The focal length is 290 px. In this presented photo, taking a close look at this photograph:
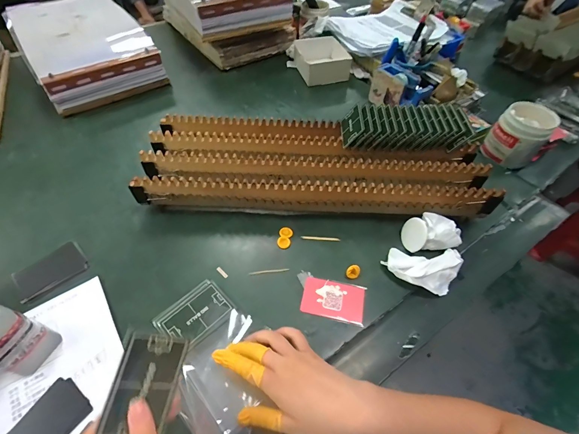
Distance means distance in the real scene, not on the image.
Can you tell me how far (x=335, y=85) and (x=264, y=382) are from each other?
2.288ft

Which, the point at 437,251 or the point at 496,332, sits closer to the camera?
the point at 437,251

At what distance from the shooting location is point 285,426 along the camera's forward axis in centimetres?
30.2

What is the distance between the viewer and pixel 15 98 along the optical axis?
0.69 metres

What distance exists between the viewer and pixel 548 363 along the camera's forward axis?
1.09m

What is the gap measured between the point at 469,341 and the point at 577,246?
0.63 meters

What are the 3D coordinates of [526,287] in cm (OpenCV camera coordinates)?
(105.8, 31.5, 131.0)

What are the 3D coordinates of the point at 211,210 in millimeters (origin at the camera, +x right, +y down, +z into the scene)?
(-135, -12, 503)

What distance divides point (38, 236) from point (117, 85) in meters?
0.40

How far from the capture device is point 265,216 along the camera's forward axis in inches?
19.76

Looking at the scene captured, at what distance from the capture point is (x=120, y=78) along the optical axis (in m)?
0.68

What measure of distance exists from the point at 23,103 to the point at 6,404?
663mm

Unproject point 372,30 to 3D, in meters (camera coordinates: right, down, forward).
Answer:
(0.231, -0.524, 0.821)

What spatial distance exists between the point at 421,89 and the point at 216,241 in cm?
51.2

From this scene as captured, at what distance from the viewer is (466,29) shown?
817 millimetres

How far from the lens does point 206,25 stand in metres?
0.69

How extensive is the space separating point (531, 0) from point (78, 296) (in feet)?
3.94

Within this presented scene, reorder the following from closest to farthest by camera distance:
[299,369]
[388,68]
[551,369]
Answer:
[299,369]
[388,68]
[551,369]

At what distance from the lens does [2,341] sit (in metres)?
0.31

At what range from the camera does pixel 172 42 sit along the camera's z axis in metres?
0.94

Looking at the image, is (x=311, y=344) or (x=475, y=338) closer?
(x=311, y=344)

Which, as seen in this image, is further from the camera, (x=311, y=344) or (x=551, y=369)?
(x=551, y=369)

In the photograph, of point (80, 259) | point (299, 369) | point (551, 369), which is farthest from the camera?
point (551, 369)
